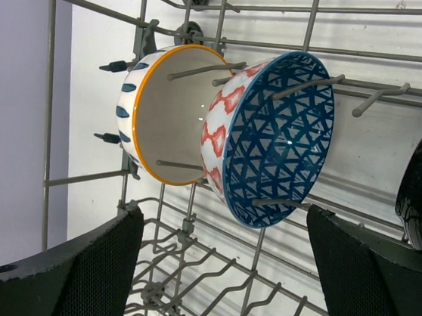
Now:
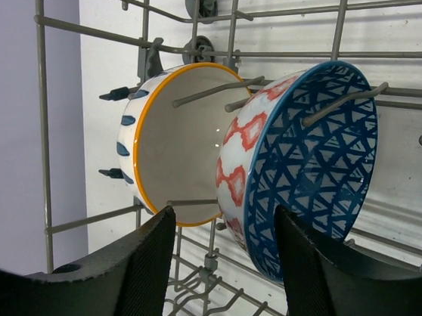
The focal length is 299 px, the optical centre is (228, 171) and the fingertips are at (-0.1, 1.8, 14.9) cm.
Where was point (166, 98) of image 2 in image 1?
[162, 72]
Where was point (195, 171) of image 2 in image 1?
[182, 139]
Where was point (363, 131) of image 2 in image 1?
[323, 113]
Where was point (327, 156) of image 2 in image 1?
[293, 133]
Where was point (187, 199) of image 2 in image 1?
[174, 162]
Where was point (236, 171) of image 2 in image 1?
[218, 130]
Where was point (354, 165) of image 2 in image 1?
[314, 142]
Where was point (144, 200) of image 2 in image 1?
[139, 158]
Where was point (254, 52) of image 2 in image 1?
[239, 40]
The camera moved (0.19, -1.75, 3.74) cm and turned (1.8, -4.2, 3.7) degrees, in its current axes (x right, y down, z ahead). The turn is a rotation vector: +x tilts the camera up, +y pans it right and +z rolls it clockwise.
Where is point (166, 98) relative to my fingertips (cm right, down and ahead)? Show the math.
Same point in image 1: (162, 72)
Lens distortion: small
With the camera's turn undone = (162, 72) rotated by (-1.8, 4.2, -3.7) degrees = (179, 87)
Disparity in x = 179 - 166 = 13 px
Pixels from centre = 179 - 228 = -49 px
Depth = (focal length × move right - pixels from centre × move ahead) / disparity = (299 × 0.19 - (-49) × 3.74) / 13 = (56.81 - (-183.26)) / 13 = 240.07 / 13 = 18.5 cm
Right of the camera = (x - centre x) × depth / focal length = (166 - 228) × 18.5 / 299 = -3.8 cm
Down from the camera = (y - centre y) × depth / focal length = (98 - 171) × 18.5 / 299 = -4.5 cm
From the fingertips = (right, down, depth) - fingertips = (-3.8, -4.5, 18.5) - (-0.1, 1.8, 14.9) = (-3.7, -6.3, 3.6) cm
Would the fingertips close on that exact spot? no
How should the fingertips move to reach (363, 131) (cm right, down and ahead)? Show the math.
Same point in image 1: (323, 113)
Lens distortion: small
With the camera's turn undone = (323, 113) rotated by (-1.8, 4.2, -3.7) degrees = (343, 114)
Disparity in x = 343 - 363 = -20 px
Pixels from centre = 343 - 228 = 115 px
Depth = (focal length × move right - pixels from centre × move ahead) / disparity = (299 × 0.19 - 115 × 3.74) / (-20) = (56.81 - 430.1) / (-20) = -373.29 / (-20) = 18.7 cm
Right of the camera = (x - centre x) × depth / focal length = (363 - 228) × 18.7 / 299 = 8.4 cm
Down from the camera = (y - centre y) × depth / focal length = (131 - 171) × 18.7 / 299 = -2.5 cm
From the fingertips = (right, down, depth) - fingertips = (8.4, -2.5, 18.7) - (-0.1, 1.8, 14.9) = (8.5, -4.3, 3.8) cm
Would the fingertips close on that exact spot? no
